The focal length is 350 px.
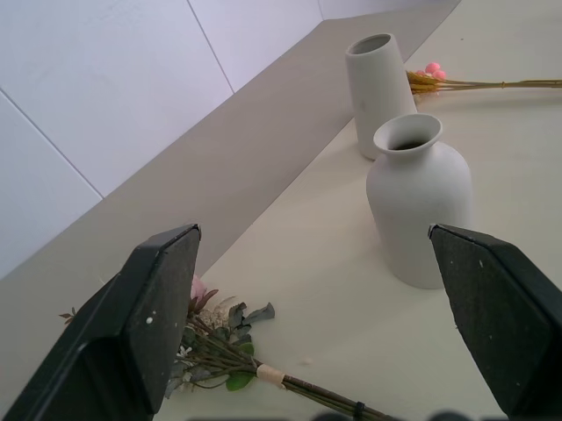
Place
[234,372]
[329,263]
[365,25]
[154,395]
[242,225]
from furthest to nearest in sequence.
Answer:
[365,25] → [242,225] → [329,263] → [234,372] → [154,395]

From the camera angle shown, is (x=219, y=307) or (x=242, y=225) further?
(x=242, y=225)

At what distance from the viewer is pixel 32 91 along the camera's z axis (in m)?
0.58

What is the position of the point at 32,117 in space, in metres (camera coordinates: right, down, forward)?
(-0.431, -0.166, 0.594)

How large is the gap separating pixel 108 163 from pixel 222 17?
427 mm

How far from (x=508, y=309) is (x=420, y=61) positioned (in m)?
0.64

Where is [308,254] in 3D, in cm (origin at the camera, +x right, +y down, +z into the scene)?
(3.1, 4.7, 38.6)

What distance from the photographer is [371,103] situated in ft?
1.31

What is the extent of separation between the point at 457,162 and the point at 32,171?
680mm

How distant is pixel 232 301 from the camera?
1.253 ft

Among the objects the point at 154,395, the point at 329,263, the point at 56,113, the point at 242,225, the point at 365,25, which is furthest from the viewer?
the point at 365,25

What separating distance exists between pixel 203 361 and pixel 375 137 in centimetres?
24.1

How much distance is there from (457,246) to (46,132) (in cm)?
71.7

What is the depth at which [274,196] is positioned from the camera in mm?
491

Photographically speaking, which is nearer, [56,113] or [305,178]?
[305,178]

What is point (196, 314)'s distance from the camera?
0.34 meters

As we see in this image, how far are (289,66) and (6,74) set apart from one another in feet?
1.88

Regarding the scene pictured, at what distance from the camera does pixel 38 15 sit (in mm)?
566

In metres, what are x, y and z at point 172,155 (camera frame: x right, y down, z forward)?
(-0.230, -0.122, 0.734)

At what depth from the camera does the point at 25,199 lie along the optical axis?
2.023ft

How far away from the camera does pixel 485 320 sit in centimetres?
7.7

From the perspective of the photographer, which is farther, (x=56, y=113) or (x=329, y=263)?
(x=56, y=113)

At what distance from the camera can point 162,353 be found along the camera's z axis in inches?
2.90
